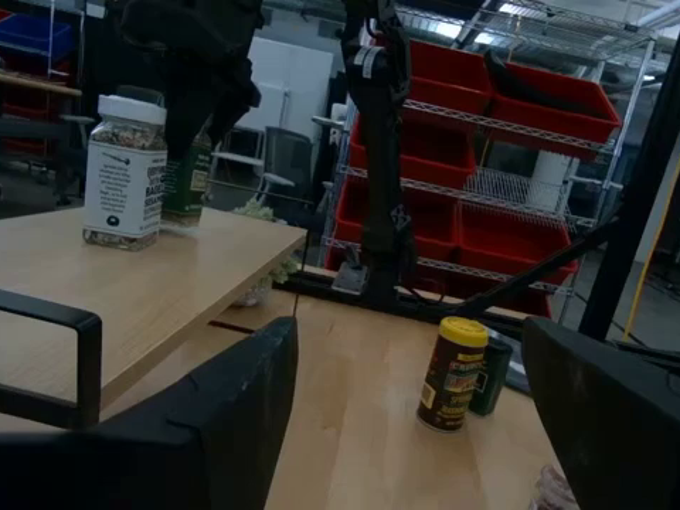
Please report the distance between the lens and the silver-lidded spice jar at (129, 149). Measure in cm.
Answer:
31.8 cm
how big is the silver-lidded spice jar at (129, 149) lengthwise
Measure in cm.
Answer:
10.6 cm
